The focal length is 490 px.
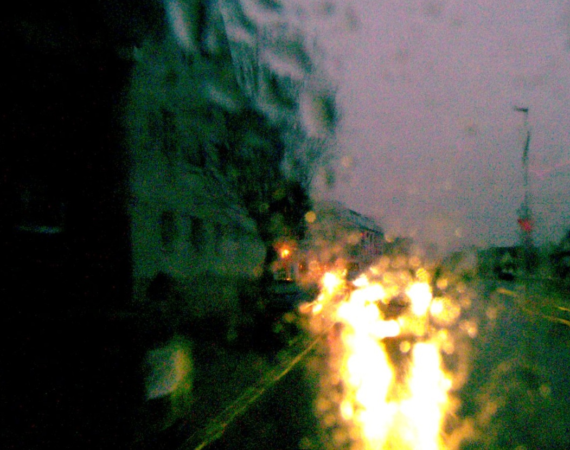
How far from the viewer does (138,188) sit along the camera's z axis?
1355 cm

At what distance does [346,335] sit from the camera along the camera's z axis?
44.7ft

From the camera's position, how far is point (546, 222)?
1972 centimetres

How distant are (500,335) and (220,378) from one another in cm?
738

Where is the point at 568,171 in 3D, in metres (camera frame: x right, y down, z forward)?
(11.67, -2.31, 19.10)

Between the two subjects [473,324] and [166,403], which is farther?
[473,324]

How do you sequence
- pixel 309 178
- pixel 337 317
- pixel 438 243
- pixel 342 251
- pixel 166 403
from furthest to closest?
pixel 342 251 → pixel 438 243 → pixel 337 317 → pixel 309 178 → pixel 166 403

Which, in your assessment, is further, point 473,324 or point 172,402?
point 473,324

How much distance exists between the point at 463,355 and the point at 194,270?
971cm

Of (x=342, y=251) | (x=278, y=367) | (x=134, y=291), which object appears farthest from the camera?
(x=342, y=251)

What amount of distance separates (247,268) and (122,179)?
42.2ft

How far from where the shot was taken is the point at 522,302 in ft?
64.3

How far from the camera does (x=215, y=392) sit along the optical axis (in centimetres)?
723

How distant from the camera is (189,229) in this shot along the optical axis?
16298 mm

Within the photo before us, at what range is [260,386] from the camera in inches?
303

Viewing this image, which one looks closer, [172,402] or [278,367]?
[172,402]

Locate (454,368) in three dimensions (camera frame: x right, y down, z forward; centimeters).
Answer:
(297, 251, 810)

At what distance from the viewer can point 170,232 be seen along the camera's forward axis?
15.5 metres

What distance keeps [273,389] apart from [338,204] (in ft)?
232

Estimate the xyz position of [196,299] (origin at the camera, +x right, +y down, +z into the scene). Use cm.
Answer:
(-279, 244, 1647)

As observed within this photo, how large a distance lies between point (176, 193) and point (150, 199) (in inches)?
59.2

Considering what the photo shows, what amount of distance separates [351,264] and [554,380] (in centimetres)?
6809

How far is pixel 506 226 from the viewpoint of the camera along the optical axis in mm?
20419
